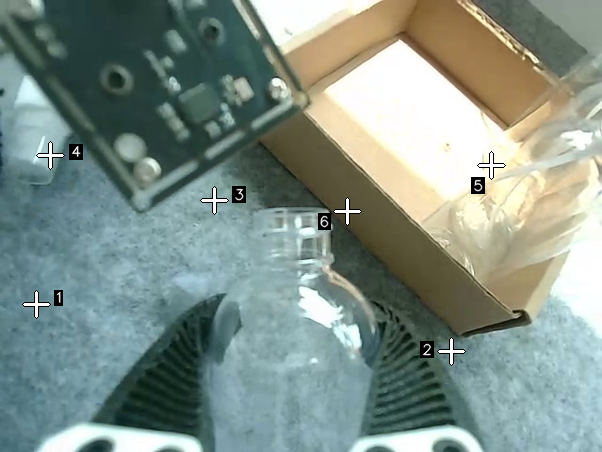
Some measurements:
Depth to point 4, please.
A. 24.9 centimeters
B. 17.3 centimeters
B
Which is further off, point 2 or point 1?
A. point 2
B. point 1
A
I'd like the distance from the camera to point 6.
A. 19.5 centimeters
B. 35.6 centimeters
A
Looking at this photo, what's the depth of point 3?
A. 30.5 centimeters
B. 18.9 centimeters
B
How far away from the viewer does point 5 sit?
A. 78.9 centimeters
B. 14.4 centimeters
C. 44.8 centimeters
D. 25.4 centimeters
D
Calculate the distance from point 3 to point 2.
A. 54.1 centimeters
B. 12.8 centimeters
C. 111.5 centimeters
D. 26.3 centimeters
B
